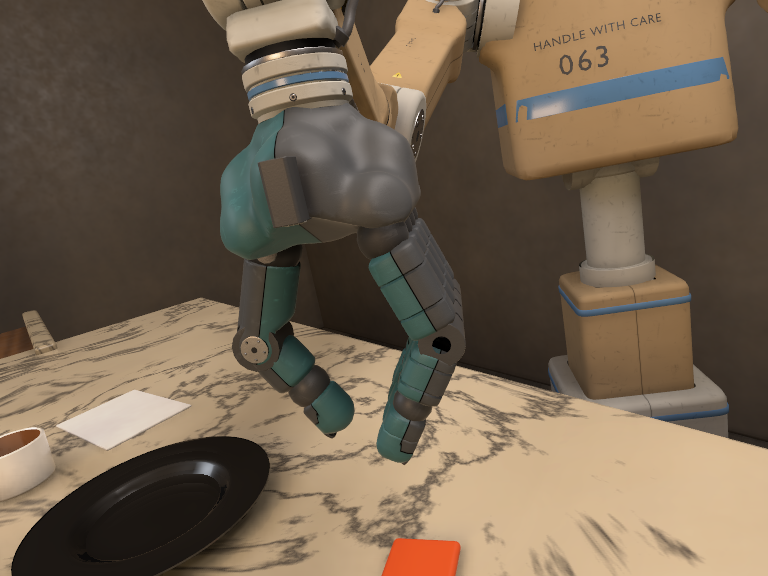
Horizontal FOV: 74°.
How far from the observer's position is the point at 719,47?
2.470ft

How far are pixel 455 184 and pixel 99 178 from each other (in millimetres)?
2129

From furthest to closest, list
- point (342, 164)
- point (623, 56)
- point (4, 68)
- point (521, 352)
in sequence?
point (4, 68) > point (521, 352) > point (623, 56) > point (342, 164)

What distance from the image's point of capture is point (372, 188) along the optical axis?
0.247m

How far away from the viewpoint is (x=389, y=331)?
10.958ft

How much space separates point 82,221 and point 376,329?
1910 mm

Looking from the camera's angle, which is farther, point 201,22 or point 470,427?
point 201,22

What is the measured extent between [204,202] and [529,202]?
2.222m

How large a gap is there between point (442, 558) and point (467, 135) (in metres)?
2.195

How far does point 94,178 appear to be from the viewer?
303.3cm

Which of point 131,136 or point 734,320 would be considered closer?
point 734,320

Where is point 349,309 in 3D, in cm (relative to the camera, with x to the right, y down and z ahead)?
(-24.8, 15.5, 366.4)

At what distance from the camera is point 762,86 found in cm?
145.7

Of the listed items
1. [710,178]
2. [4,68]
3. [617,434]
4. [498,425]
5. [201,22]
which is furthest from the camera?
[201,22]

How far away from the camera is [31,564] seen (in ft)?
1.494

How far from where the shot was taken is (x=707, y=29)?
0.750 meters

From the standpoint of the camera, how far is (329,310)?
390.7 centimetres

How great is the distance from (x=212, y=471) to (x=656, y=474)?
44.6 cm

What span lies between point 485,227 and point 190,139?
209.6 cm

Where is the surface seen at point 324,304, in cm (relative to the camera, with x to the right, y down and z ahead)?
(-46.0, 12.8, 394.3)

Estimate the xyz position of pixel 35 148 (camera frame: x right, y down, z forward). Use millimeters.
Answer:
(-1948, -780, 2850)

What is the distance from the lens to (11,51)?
2.756m

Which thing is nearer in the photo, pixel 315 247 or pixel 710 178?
pixel 710 178
